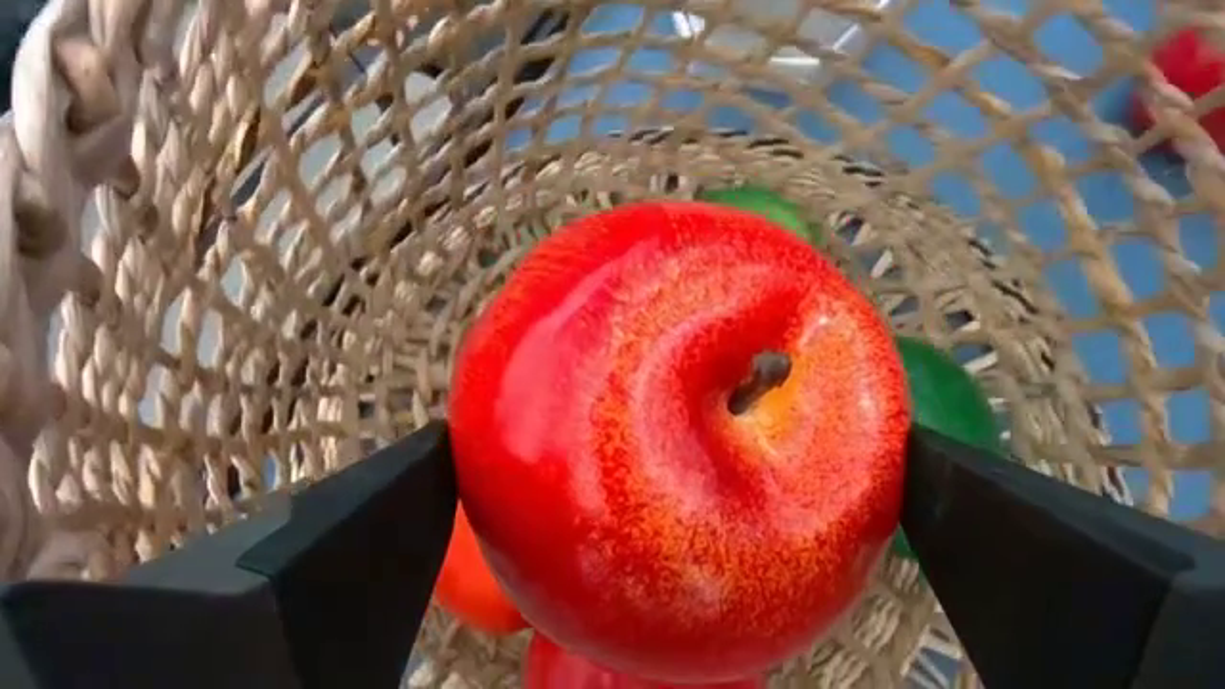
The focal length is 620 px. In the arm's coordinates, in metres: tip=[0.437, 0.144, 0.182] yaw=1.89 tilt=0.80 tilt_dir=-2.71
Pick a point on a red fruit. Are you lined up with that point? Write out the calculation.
Red fruit: pixel (682, 519)
Spot straight below the gripper: (675, 459)
Offset right in the image ≈ 0.001 m
Offset up in the image ≈ -0.014 m
Image right, in the arm's axes = (cos(yaw), sin(yaw)) = (cos(1.89), sin(1.89)) = (-0.314, 0.949)
Image up, in the arm's axes = (-sin(yaw), cos(yaw)) = (-0.949, -0.314)
Move = offset right · image right + offset up · image up = 0.001 · (-0.314, 0.949) + (-0.014) · (-0.949, -0.314) = (0.013, 0.005) m
Target = tip + move = (0.437, 0.144) + (0.013, 0.005) = (0.450, 0.149) m
Distance to move = √(0.013² + 0.005²) = 0.014 m
Lined up (within 0.02 m)? 0.014 < 0.02, so yes
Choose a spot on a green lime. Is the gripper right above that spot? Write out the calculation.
Green lime: pixel (950, 408)
Spot straight below the gripper: (675, 459)
Offset right in the image ≈ 0.089 m
Offset up in the image ≈ 0.041 m
Image right, in the arm's axes = (cos(yaw), sin(yaw)) = (cos(1.89), sin(1.89)) = (-0.314, 0.949)
Image up, in the arm's axes = (-sin(yaw), cos(yaw)) = (-0.949, -0.314)
Move = offset right · image right + offset up · image up = 0.089 · (-0.314, 0.949) + 0.041 · (-0.949, -0.314) = (-0.067, 0.072) m
Target = tip + move = (0.437, 0.144) + (-0.067, 0.072) = (0.370, 0.216) m
Distance to move = √((-0.067)² + 0.072²) = 0.098 m
Lined up (within 0.02 m)? 0.098 ≥ 0.02, so no
